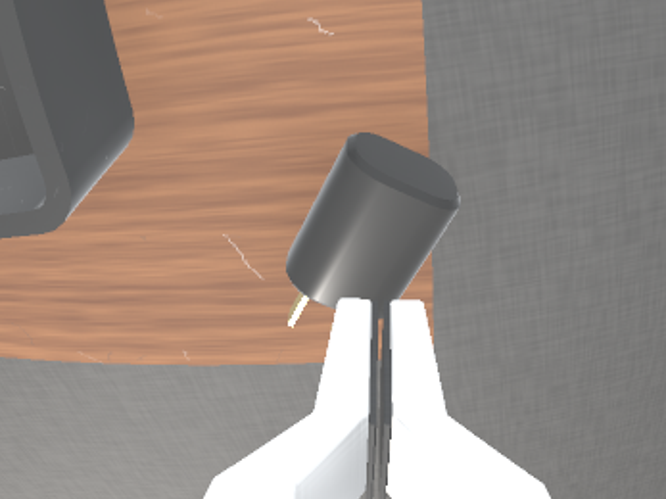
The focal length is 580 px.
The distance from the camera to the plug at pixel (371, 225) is 128 mm.
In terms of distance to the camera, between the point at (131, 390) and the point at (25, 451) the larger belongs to the point at (25, 451).
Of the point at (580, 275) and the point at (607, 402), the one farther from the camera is the point at (607, 402).
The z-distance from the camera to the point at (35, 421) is 218 mm.
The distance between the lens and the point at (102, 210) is 157 mm.
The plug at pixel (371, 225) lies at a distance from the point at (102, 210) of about 80 mm.
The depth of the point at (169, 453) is 220 mm.
